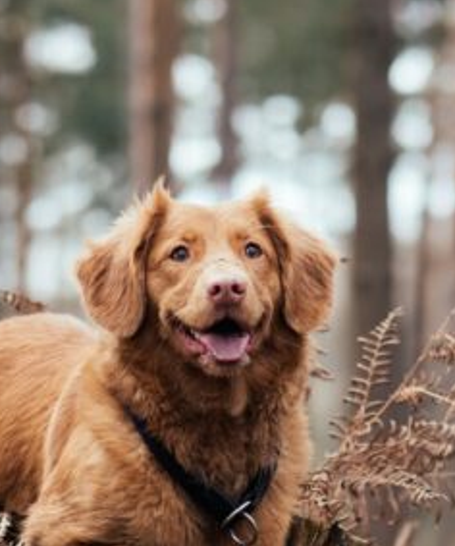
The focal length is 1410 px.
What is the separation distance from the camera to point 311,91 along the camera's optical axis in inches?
1124

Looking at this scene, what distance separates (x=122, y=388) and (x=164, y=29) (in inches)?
345

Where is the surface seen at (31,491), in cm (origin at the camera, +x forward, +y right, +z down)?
(479, -67, 75)

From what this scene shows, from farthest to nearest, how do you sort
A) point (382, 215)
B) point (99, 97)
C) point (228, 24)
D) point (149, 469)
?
1. point (99, 97)
2. point (228, 24)
3. point (382, 215)
4. point (149, 469)

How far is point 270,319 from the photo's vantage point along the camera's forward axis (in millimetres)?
4251

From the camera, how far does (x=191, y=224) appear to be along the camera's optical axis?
14.3ft

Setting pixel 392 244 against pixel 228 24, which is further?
pixel 228 24

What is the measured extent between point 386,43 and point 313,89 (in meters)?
17.4

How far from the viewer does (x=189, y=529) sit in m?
4.07

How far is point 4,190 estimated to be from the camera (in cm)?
3203

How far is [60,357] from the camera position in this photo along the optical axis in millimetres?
5146

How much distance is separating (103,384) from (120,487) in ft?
1.28

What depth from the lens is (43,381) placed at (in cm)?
504

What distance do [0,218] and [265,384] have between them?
2761cm

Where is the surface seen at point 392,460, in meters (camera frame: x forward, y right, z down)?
(4.69, 0.55, 0.63)

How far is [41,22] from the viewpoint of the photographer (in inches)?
1144

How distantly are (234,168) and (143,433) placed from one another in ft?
58.2

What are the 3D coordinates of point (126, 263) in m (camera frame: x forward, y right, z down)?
(4.31, -0.31, -0.03)

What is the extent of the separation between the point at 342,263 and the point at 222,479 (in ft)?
2.85

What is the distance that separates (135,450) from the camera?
4.14m

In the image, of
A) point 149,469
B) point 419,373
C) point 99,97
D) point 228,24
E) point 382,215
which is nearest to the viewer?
point 149,469

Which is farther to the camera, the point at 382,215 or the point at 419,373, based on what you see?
the point at 382,215

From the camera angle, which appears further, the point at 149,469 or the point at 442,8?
the point at 442,8
